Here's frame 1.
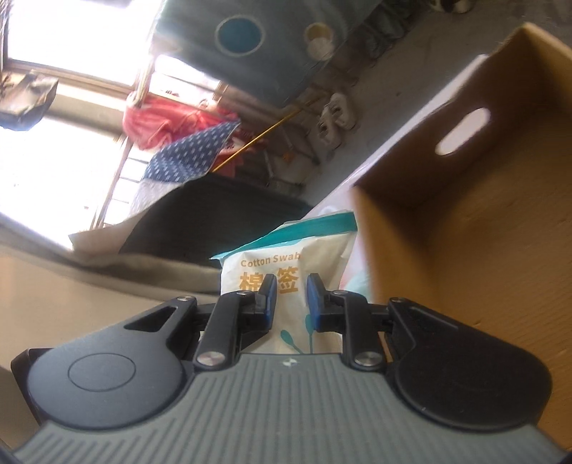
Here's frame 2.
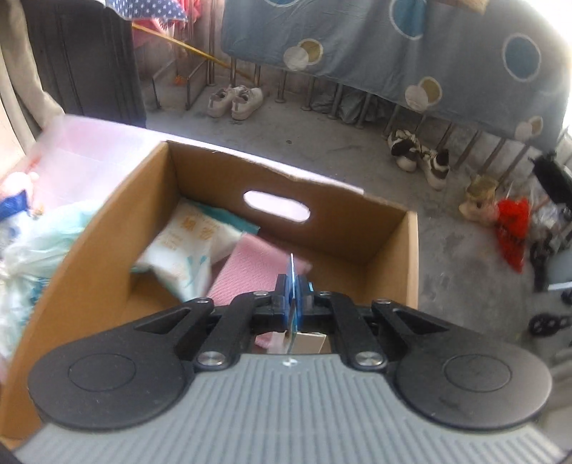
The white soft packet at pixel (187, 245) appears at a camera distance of 12.1 in.
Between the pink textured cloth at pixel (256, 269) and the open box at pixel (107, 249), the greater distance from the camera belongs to the pink textured cloth.
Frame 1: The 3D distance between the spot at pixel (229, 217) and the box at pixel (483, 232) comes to 32.4 in.
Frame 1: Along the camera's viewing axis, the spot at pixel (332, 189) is 49.7 in out.
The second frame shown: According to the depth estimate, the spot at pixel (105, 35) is 21.2 in from the camera.
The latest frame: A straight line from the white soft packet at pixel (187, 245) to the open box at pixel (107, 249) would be 4.1 in long.
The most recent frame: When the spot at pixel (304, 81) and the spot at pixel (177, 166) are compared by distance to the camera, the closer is the spot at pixel (177, 166).
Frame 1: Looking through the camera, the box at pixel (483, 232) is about 9.3 in away.
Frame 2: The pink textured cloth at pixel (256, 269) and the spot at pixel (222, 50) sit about 51.5 in from each other.
